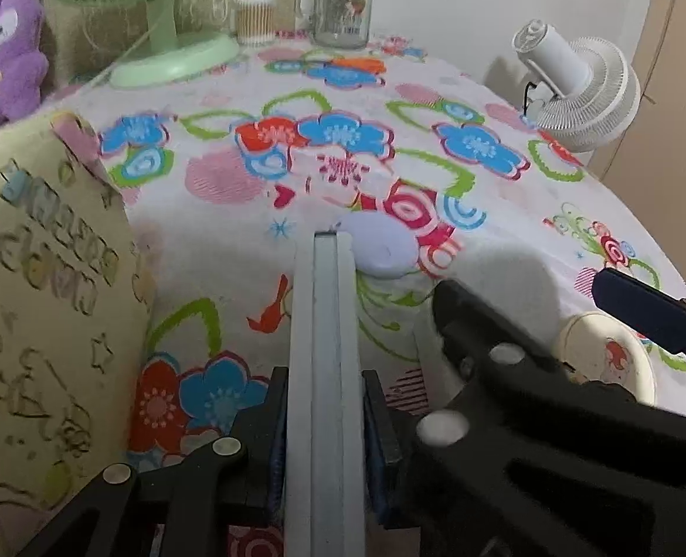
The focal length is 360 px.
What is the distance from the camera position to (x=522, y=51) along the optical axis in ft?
1.67

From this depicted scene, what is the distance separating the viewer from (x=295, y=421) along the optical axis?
79mm

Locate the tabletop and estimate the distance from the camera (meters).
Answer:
(221,204), 0.195 meters

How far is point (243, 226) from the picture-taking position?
18.5 cm

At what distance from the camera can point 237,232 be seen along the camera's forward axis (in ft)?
0.60

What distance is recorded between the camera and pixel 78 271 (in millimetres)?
83

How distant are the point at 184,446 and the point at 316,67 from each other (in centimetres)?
37.9

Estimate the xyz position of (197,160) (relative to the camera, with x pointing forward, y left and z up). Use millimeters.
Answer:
(222, 98, 81)

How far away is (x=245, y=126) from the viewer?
9.98 inches

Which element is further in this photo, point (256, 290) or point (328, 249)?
point (256, 290)

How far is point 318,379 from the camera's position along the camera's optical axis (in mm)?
89

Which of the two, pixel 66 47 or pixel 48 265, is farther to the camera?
pixel 66 47

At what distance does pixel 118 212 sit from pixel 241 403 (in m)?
0.09

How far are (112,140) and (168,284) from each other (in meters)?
0.18

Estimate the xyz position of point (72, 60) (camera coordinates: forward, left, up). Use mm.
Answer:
(351, 397, 334)

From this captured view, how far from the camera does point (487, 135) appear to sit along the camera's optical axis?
28.4 centimetres

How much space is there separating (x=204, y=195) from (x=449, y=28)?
64.1cm

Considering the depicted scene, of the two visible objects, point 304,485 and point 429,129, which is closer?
point 304,485
